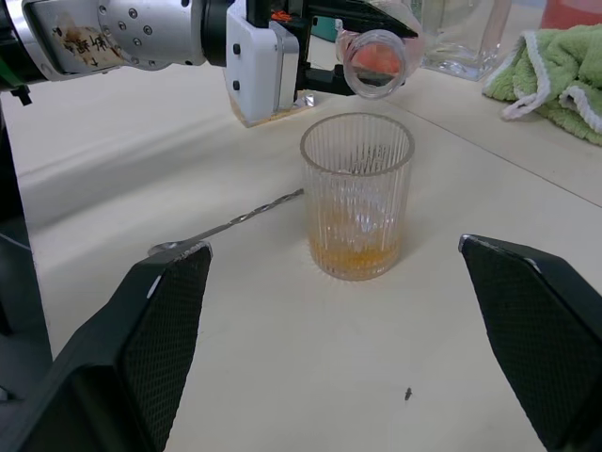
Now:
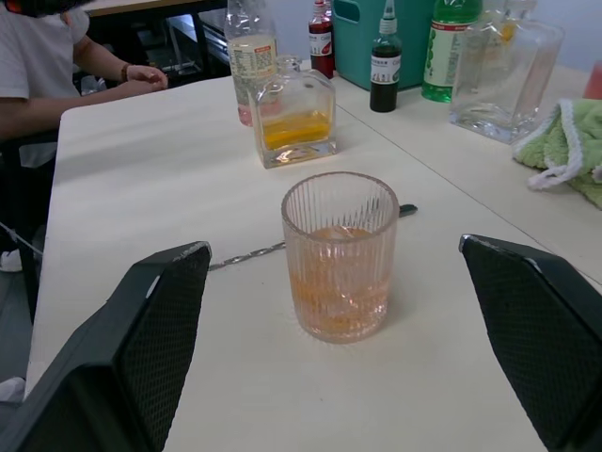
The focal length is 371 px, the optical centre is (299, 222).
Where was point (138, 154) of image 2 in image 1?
[106, 128]
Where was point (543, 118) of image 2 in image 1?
[506, 52]
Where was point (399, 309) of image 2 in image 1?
[407, 242]
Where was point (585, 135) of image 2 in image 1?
[550, 63]
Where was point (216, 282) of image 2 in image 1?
[225, 242]
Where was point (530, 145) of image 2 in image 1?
[499, 79]
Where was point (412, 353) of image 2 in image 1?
[427, 279]
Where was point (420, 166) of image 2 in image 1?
[398, 109]
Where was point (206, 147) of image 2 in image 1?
[178, 113]
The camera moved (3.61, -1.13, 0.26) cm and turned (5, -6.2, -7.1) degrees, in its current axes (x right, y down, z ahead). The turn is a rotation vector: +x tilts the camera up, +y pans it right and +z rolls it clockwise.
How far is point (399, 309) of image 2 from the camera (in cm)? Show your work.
Same point in image 1: (407, 242)
Lens distortion: small
Corrected for the turn = (407, 242) rotated by (-5, 6.2, 7.1) degrees = (448, 293)
Parallax in x = 448 - 399 = 49 px
Pixels from centre = 448 - 299 = 149 px
Depth = (focal length * move right - pixels from centre * move ahead) / parallax = (371 * 3.61 - 149 * 0.26) / 49 = (1339.31 - 38.74) / 49 = 1300.57 / 49 = 26.5 cm
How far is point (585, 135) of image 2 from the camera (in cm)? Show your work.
Same point in image 1: (550, 63)
Lens distortion: small
Corrected for the turn = (550, 63) rotated by (-5, 6.2, 7.1) degrees = (622, 124)
Parallax in x = 622 - 585 = 37 px
Pixels from centre = 622 - 299 = 323 px
Depth = (focal length * move right - pixels from centre * move ahead) / parallax = (371 * 3.61 - 323 * 0.26) / 37 = (1339.31 - 83.98) / 37 = 1255.33 / 37 = 33.9 cm
